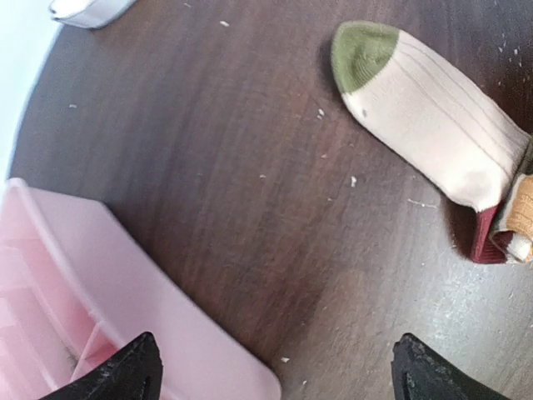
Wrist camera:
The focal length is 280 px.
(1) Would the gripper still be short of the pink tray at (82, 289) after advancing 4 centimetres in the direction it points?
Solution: No.
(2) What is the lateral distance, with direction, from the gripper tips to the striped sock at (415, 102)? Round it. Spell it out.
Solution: Nine centimetres to the right.
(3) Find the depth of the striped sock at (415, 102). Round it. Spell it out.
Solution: Fifteen centimetres.
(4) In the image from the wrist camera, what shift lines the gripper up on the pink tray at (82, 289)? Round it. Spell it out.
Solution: Ten centimetres to the left and zero centimetres up.
